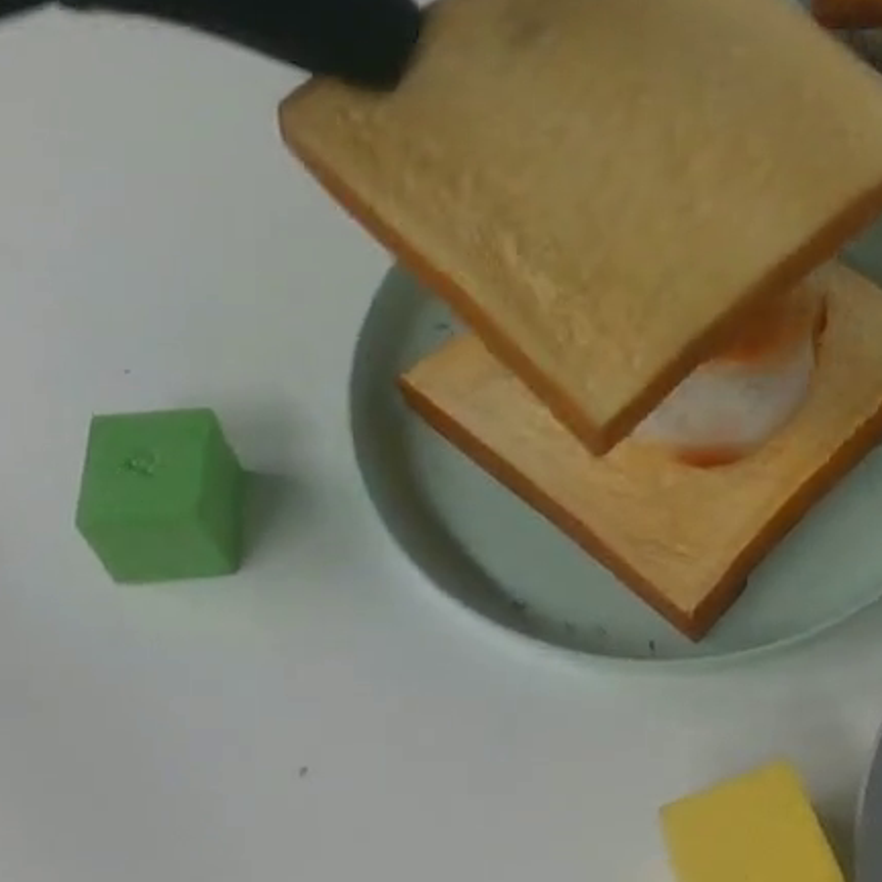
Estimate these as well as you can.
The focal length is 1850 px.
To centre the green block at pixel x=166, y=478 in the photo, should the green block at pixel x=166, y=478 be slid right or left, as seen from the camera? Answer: Right.
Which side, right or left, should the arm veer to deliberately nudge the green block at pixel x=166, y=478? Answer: Left.
